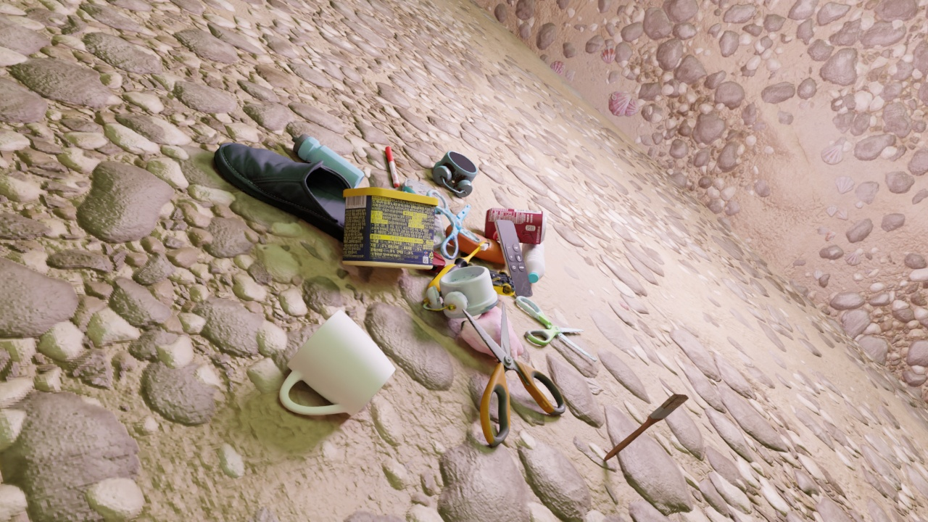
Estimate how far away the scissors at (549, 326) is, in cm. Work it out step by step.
Edges: (515, 297), (596, 361)
True size parallel to the image plane ≈ 17.4 cm
Size in pixels = √((596 - 515)² + (361 - 297)²) = 103 px
Focal length ≈ 670 px
Depth = focal length · true size / size in pixels = 670 · 17.4 / 103 = 113.2 cm
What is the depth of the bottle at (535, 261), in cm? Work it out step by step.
Edges: (532, 244), (535, 283)
True size parallel to the image plane ≈ 7.4 cm
Size in pixels = √((535 - 532)² + (283 - 244)²) = 39 px
Depth = focal length · true size / size in pixels = 670 · 7.4 / 39 = 127.1 cm
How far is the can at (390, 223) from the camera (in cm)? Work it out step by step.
Edges: (343, 228), (434, 228)
True size parallel to the image plane ≈ 13.0 cm
Size in pixels = 434 - 343 = 91 px
Depth = focal length · true size / size in pixels = 670 · 13.0 / 91 = 95.7 cm
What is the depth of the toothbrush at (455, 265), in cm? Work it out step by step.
Edges: (429, 289), (483, 240)
True size parallel to the image plane ≈ 11.6 cm
Size in pixels = √((483 - 429)² + (289 - 240)²) = 73 px
Depth = focal length · true size / size in pixels = 670 · 11.6 / 73 = 106.5 cm
